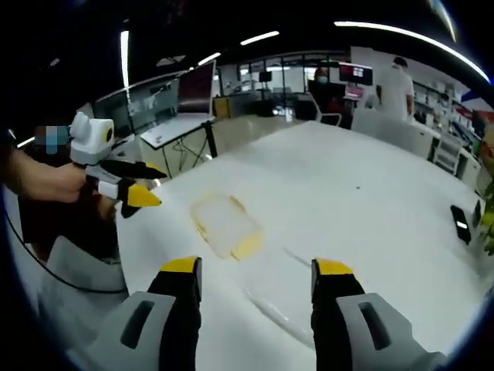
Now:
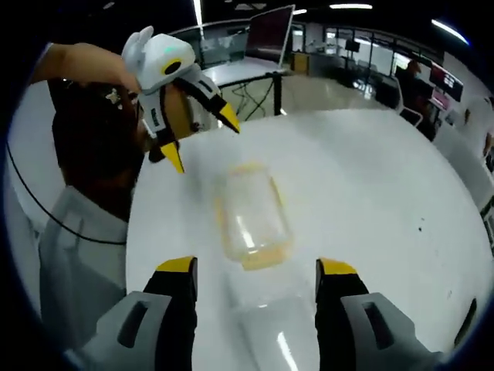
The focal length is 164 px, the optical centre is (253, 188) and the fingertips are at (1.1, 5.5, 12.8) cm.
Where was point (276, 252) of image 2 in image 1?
[254, 242]
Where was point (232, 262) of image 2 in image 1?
[224, 259]
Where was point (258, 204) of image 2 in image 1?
[228, 216]
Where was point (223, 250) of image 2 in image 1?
[214, 253]
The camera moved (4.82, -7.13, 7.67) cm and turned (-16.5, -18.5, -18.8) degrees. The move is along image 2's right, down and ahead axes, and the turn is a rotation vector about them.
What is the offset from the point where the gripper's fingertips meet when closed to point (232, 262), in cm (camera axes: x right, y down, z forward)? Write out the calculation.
Same point in image 1: (224, 259)
Lens distortion: small
Corrected for the turn = (224, 259) rotated by (16.5, 18.5, 18.8) degrees = (265, 204)
Shift in y = 204 − 262 = -58 px
Pixels from centre = 204 − 188 = 16 px
Depth = (focal length × move down − pixels from centre × move ahead) / shift = (164 × (-7.13) − 16 × 7.67) / (-58) = (-1169.32 − 122.72) / (-58) = -1292.04 / (-58) = 22.3 cm
Right of the camera ≈ -3.1 cm
Down from the camera ≈ 10.9 cm
From the fingertips = (right, down, depth) − fingertips = (-3.1, 10.9, 22.3) − (1.1, 5.5, 12.8) = (-4.2, 5.4, 9.5) cm
Is that point where the fingertips would close? no
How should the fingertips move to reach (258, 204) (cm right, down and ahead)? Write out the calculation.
Same point in image 1: (228, 216)
Lens distortion: small
Corrected for the turn = (228, 216) rotated by (16.5, 18.5, 18.8) degrees = (281, 168)
Shift in y = 168 − 204 = -36 px
Pixels from centre = 168 − 188 = -20 px
Depth = (focal length × move down − pixels from centre × move ahead) / shift = (164 × (-7.13) − (-20) × 7.67) / (-36) = (-1169.32 − (-153.4)) / (-36) = -1015.92 / (-36) = 28.2 cm
Right of the camera = (x − centre x) × depth / focal length = (258 − 253) × 28.2 / 164 = 0.9 cm
Down from the camera = (y − centre y) × depth / focal length = (204 − 188) × 28.2 / 164 = 2.8 cm
From the fingertips = (right, down, depth) − fingertips = (0.9, 2.8, 28.2) − (1.1, 5.5, 12.8) = (-0.2, -2.7, 15.4) cm
Is that point where the fingertips would close? no
